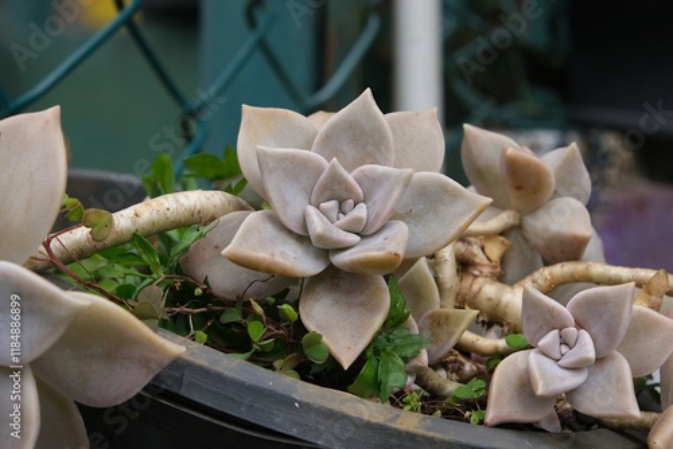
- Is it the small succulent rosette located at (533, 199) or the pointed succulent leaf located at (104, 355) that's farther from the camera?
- I think the small succulent rosette.
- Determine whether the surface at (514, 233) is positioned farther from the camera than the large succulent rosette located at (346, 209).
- yes
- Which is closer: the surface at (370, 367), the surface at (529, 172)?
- That's the surface at (370, 367).
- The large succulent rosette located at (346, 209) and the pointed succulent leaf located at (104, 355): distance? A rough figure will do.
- Roughly 4 inches.
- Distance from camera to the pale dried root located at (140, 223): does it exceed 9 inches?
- yes
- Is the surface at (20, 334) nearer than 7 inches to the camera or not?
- no
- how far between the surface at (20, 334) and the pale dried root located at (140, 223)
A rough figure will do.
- They're about 4 inches apart.
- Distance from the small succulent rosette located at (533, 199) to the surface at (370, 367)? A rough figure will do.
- Estimated: 5 inches.
